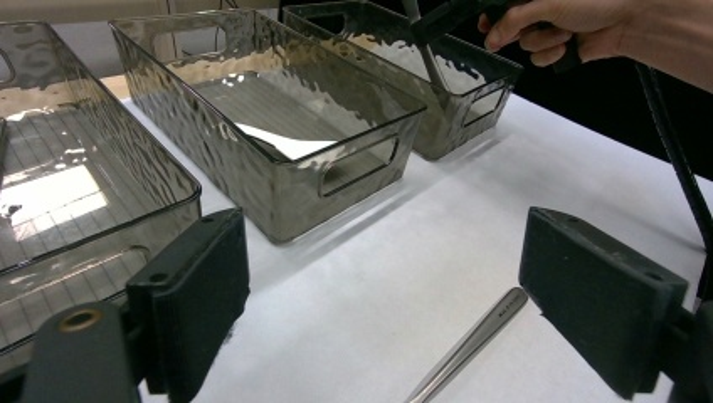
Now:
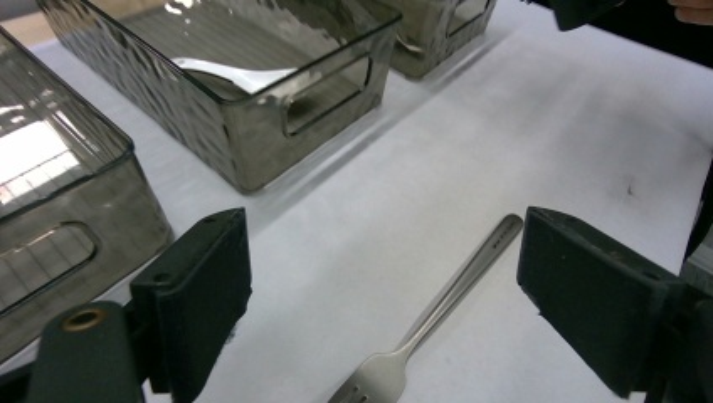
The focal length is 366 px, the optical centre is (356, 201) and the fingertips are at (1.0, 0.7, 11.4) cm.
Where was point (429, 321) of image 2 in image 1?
[437, 378]
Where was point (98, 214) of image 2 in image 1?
[161, 242]
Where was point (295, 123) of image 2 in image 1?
[325, 187]
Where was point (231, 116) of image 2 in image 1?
[279, 175]
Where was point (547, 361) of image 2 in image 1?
out of view
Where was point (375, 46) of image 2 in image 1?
[403, 129]
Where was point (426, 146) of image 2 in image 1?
[440, 219]
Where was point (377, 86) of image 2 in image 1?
[400, 163]
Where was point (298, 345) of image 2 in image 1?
[311, 387]
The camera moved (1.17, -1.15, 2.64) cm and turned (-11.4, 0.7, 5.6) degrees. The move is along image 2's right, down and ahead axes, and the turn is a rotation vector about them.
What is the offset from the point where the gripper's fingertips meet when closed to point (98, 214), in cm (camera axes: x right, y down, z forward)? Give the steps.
Match in image 1: (161, 242)
Lens distortion: small
Corrected for the turn = (161, 242) rotated by (11.4, -0.7, -5.6) degrees = (158, 188)
Shift in x = 158 - 98 = 60 px
Pixels from centre = 158 - 356 = -198 px
Depth = (focal length * move right - pixels from centre * move ahead) / shift = (366 * 1.17 - (-198) * 2.64) / 60 = (428.22 - (-522.72)) / 60 = 950.94 / 60 = 15.8 cm
Right of the camera ~ -11.3 cm
Down from the camera ~ 0.5 cm
From the fingertips = (right, down, depth) - fingertips = (-11.3, 0.5, 15.8) - (1.0, 0.7, 11.4) = (-12.3, -0.2, 4.4) cm
Would closing now pinch that exact spot? no
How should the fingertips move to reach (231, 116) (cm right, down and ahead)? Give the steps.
Match in image 1: (279, 175)
Lens distortion: small
Corrected for the turn = (279, 175) rotated by (11.4, -0.7, -5.6) degrees = (266, 108)
Shift in x = 266 - 231 = 35 px
Pixels from centre = 266 - 356 = -90 px
Depth = (focal length * move right - pixels from centre * move ahead) / shift = (366 * 1.17 - (-90) * 2.64) / 35 = (428.22 - (-237.6)) / 35 = 665.82 / 35 = 19.0 cm
Right of the camera = (x - centre x) * depth / focal length = (231 - 356) * 19.0 / 366 = -6.5 cm
Down from the camera = (y - centre y) * depth / focal length = (116 - 201) * 19.0 / 366 = -4.4 cm
From the fingertips = (right, down, depth) - fingertips = (-6.5, -4.4, 19.0) - (1.0, 0.7, 11.4) = (-7.5, -5.1, 7.6) cm
Would closing now pinch that exact spot? no
